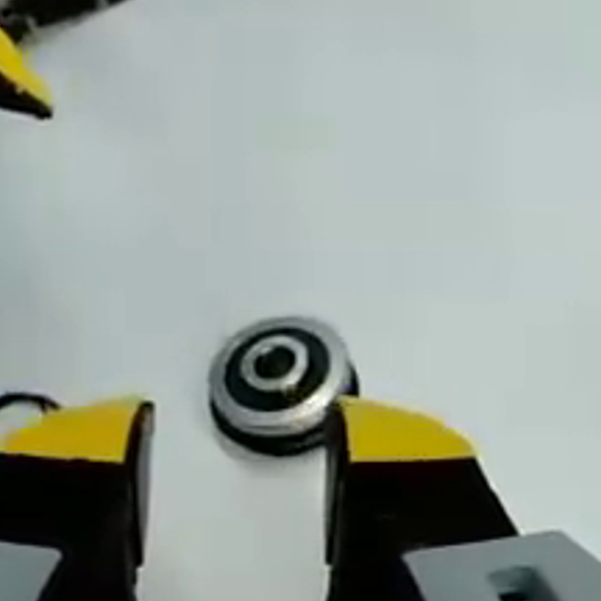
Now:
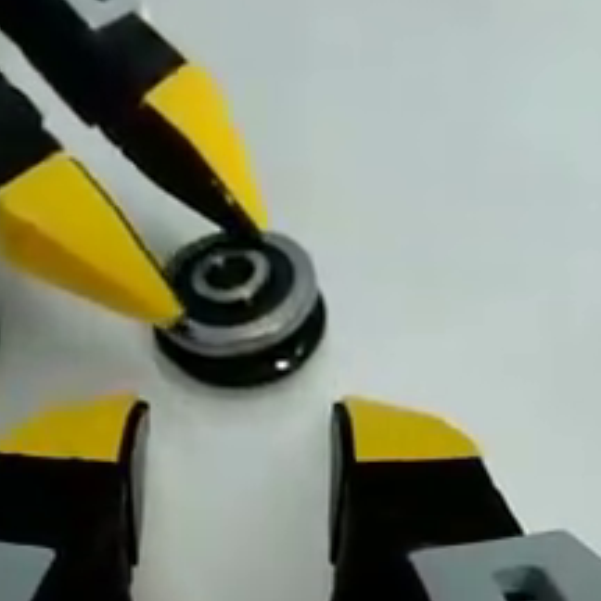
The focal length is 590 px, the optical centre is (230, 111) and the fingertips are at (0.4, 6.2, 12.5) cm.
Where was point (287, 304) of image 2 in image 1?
[325, 385]
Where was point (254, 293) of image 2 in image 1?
[297, 381]
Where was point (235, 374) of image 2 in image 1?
[280, 444]
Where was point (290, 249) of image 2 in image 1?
[323, 333]
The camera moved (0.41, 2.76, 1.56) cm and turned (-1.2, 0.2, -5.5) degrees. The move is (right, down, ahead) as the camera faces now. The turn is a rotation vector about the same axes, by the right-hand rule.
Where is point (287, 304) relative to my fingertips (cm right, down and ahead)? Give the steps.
In image 1: (325, 385)
Lens distortion: too large to triangulate
Depth by eye ≈ 13.3 cm
Right of the camera ≈ 1.4 cm
Down from the camera ≈ 4.5 cm
From the fingertips = (right, down, depth) - fingertips = (1.4, 4.5, 13.3) - (0.4, 6.2, 12.5) = (1.0, -1.7, 0.8) cm
Between the fingers? maybe
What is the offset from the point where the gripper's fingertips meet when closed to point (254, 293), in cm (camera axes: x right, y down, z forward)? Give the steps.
In image 1: (297, 381)
Lens distortion: too large to triangulate
Depth by eye ≈ 13.5 cm
Right of the camera = (x - centre x) * depth / focal length = (254 - 230) * 13.5 / 590 = 0.5 cm
Down from the camera = (y - centre y) * depth / focal length = (293 - 111) * 13.5 / 590 = 4.2 cm
From the fingertips = (right, down, depth) - fingertips = (0.5, 4.2, 13.5) - (0.4, 6.2, 12.5) = (0.1, -2.0, 1.0) cm
Between the fingers? no
